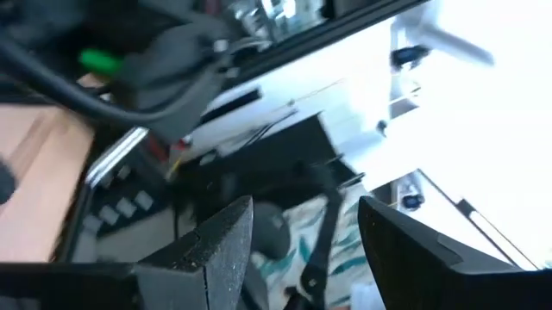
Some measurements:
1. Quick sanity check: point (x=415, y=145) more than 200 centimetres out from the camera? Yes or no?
yes
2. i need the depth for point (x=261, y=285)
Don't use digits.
one hundred eighty-one centimetres
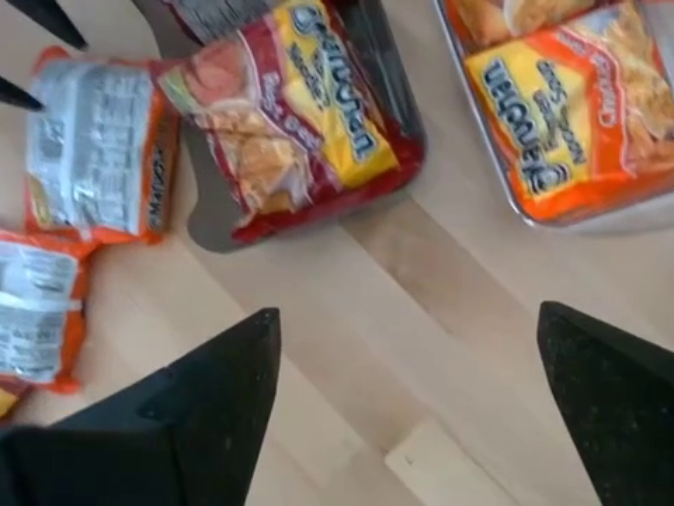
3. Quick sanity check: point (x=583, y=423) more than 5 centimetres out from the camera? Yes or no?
yes
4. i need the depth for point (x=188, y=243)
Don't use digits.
thirty-five centimetres
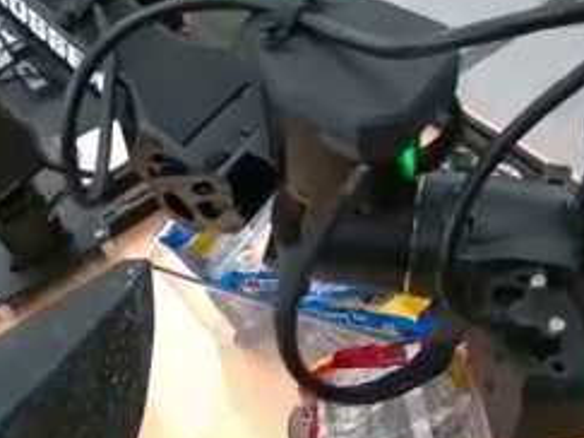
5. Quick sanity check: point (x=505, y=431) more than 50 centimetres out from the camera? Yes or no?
no
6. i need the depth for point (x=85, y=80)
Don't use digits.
thirty-four centimetres
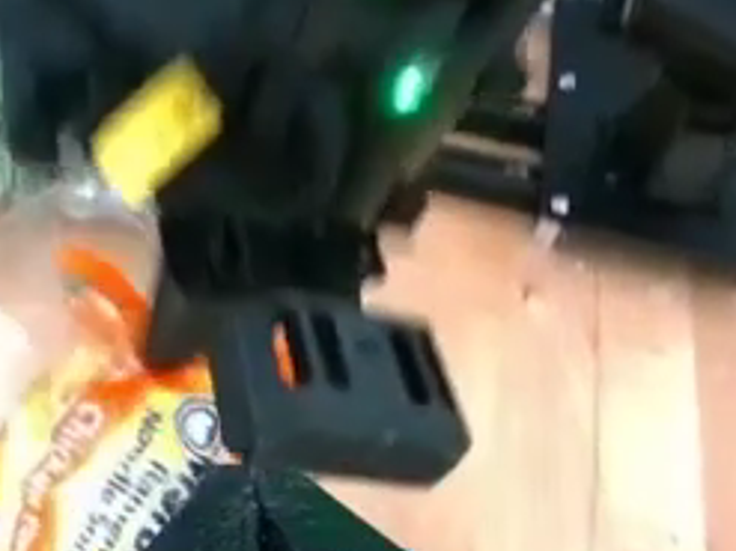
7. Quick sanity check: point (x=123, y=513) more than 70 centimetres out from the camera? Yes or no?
no
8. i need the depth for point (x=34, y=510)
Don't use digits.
thirty-three centimetres
